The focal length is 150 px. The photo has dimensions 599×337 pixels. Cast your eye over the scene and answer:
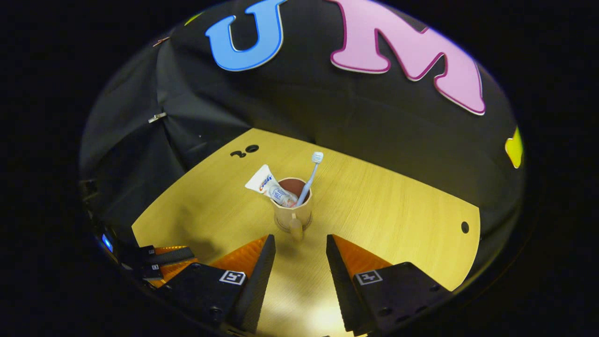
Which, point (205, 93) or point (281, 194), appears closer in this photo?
point (281, 194)

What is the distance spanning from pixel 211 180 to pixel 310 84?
0.439m

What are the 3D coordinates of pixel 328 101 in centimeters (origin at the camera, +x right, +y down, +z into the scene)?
(7.4, -20.5, 33.8)

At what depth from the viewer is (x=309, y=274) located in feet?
0.728

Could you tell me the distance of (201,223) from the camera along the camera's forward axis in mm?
310

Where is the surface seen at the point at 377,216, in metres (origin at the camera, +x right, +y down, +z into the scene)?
(0.185, 0.117, 0.311)

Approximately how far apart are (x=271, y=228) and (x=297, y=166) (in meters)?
0.233

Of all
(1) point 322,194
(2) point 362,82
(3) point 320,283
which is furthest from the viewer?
(1) point 322,194

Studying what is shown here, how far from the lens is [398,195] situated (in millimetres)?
346

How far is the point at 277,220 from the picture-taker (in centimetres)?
32.3

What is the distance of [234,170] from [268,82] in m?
0.335

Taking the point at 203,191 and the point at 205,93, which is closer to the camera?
the point at 203,191

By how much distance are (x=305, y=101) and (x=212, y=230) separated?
456 mm

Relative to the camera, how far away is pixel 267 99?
43.3cm

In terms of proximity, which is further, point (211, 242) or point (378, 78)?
point (211, 242)

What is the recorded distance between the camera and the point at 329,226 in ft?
0.997

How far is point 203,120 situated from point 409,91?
0.859 m

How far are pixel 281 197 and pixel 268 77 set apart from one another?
37.3 cm

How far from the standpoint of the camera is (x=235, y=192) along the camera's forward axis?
39.3cm

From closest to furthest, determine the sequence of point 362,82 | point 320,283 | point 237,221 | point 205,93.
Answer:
point 320,283 → point 362,82 → point 237,221 → point 205,93

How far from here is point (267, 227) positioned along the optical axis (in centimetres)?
31.0

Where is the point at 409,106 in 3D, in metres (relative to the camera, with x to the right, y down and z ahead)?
(0.236, -0.163, 0.228)

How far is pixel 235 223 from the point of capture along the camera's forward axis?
12.53 inches
